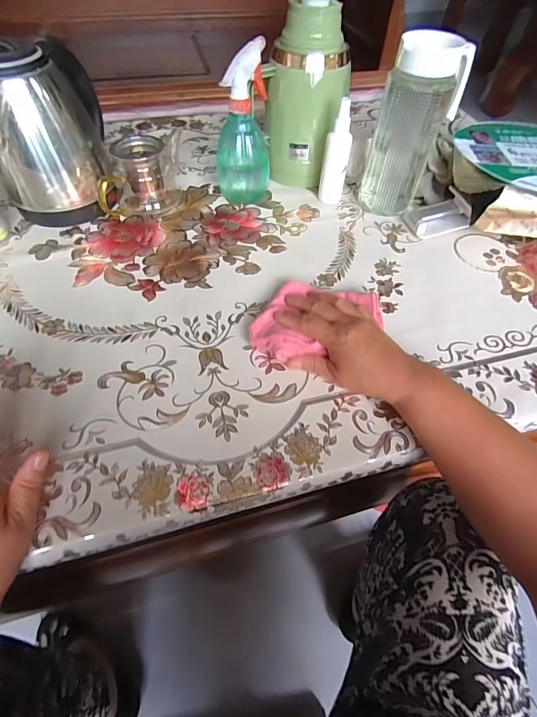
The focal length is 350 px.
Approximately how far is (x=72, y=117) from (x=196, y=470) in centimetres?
48.9

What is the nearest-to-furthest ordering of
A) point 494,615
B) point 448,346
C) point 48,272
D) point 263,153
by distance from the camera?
point 494,615 < point 448,346 < point 48,272 < point 263,153

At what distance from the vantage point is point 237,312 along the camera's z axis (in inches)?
16.96

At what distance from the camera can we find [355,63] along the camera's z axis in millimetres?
1465

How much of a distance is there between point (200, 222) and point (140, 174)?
10.7 centimetres

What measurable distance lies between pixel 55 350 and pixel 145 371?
108 mm

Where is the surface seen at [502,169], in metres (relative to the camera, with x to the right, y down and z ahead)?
(0.331, -0.267, 0.491)

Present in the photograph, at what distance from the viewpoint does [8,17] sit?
1.359m

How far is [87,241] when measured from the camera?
0.496 meters

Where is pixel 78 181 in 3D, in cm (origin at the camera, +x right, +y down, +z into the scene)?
(-27.6, -25.8, 50.4)

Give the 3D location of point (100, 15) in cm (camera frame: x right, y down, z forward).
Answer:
(-68.7, -140.0, 141.7)

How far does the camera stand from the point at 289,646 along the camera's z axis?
2.127ft

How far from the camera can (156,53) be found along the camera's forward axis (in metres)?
1.514

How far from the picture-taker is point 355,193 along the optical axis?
581mm

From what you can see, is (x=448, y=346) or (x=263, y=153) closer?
(x=448, y=346)

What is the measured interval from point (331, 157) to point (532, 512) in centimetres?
49.4

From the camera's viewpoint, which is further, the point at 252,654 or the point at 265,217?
the point at 252,654

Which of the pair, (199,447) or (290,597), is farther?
(290,597)

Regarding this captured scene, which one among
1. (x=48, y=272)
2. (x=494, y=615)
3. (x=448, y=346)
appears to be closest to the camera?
(x=494, y=615)

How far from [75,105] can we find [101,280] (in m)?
0.240

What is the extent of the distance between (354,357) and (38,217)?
18.97 inches

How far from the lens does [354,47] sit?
4.772 ft

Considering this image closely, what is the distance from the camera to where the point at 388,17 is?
1192 millimetres
